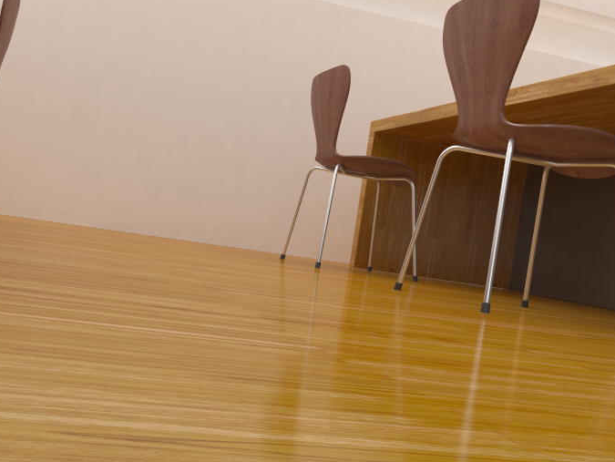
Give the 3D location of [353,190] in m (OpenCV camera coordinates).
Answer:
(0.22, -0.19, 3.92)

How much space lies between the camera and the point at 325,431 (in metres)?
0.41

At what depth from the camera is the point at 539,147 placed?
1.75m

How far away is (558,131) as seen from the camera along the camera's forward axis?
66.1 inches

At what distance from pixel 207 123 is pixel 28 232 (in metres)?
1.69

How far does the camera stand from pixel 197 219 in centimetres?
368

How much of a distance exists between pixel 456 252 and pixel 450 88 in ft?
3.29

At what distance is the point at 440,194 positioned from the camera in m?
3.42

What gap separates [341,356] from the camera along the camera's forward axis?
681 mm

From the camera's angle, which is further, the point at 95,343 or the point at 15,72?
the point at 15,72

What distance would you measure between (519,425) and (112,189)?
323 centimetres

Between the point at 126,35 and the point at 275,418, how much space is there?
3.37 metres

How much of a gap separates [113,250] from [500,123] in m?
0.91

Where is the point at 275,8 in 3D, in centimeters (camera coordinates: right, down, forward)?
(-15, -103, 376)

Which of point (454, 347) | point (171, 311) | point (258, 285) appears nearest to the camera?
point (171, 311)

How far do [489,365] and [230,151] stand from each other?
3.03 m

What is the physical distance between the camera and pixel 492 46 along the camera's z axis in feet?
5.75

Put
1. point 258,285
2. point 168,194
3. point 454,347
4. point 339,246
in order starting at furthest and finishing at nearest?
point 339,246, point 168,194, point 258,285, point 454,347

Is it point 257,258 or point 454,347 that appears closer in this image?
point 454,347

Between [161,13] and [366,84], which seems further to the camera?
[366,84]

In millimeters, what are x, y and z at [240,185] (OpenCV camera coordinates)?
(-313, -211, 3741)

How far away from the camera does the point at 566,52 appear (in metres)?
4.51

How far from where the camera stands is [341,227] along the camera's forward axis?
390 centimetres
